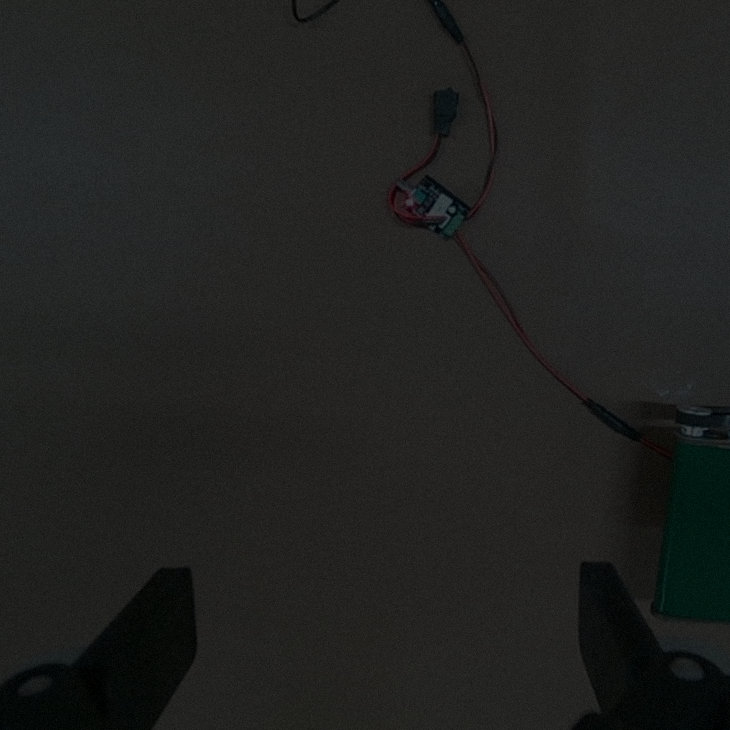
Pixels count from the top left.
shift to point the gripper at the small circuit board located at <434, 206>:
right by 0.5 in, up by 5.3 in
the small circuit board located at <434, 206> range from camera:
21.9 in
